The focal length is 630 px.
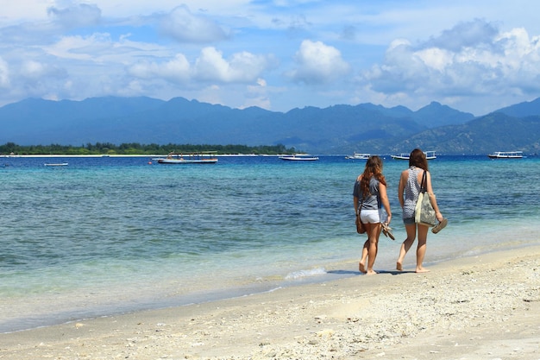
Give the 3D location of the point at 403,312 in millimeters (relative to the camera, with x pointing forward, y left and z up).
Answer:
(8688, -1826, -1808)

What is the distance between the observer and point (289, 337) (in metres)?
7.71

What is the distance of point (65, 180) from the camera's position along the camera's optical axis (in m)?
66.6

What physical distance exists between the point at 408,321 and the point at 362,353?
1.62m

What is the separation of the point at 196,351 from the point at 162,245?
1201cm

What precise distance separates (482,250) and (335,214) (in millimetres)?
11222

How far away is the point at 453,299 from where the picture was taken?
937 cm

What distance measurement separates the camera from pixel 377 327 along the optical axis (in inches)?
310

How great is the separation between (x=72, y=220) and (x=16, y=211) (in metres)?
5.54

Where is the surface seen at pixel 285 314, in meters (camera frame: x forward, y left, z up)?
(9.20, -0.23, -1.95)

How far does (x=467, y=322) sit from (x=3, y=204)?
32.0 meters

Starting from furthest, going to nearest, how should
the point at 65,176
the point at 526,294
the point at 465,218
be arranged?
the point at 65,176, the point at 465,218, the point at 526,294

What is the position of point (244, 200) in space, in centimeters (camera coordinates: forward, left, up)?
(3656, 147, -119)

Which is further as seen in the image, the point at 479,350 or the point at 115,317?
the point at 115,317

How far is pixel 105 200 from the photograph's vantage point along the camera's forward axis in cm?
3766

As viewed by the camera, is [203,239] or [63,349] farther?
[203,239]

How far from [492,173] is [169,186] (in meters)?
44.3

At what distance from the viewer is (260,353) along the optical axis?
6992mm

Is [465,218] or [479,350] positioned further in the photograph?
[465,218]

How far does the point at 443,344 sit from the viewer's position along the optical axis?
6.86m

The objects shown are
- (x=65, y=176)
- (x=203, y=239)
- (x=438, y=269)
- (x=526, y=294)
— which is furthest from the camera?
(x=65, y=176)

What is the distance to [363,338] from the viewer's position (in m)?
7.32

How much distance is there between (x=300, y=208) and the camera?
102 feet
